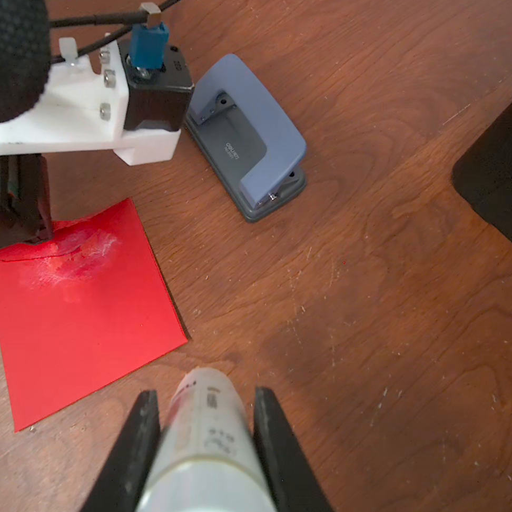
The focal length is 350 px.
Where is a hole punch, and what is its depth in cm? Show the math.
Pixel: (247, 141)
Edges: (206, 73), (289, 201)
Apparent size = √((289 − 206)² + (201 − 73)²) = 153 px
True size ≈ 10.9 cm
Distance = focal length × true size / apparent size = 350 × 10.9 / 153 = 24.9 cm
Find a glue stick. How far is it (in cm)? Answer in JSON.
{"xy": [209, 448], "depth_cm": 6.2}
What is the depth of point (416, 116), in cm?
30.3
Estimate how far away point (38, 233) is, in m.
0.188
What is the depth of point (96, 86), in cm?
15.2
